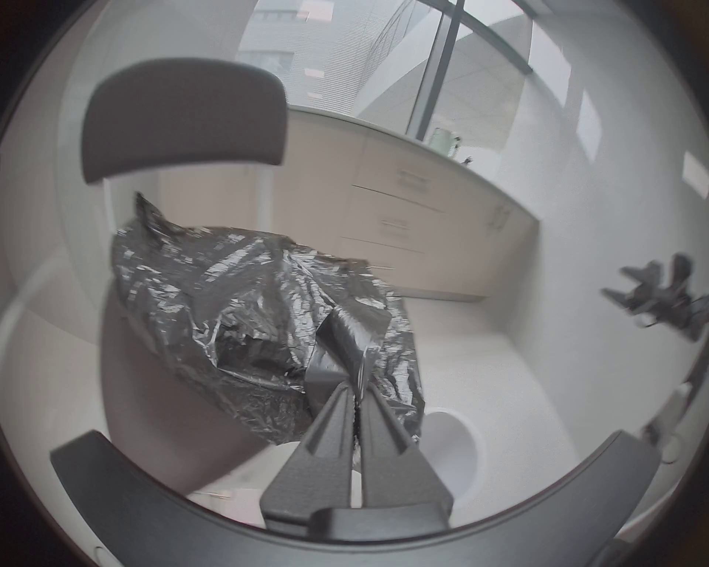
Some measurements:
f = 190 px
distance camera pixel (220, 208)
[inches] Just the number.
24.7

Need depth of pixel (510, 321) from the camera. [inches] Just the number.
43.6

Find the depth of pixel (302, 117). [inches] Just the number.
19.9

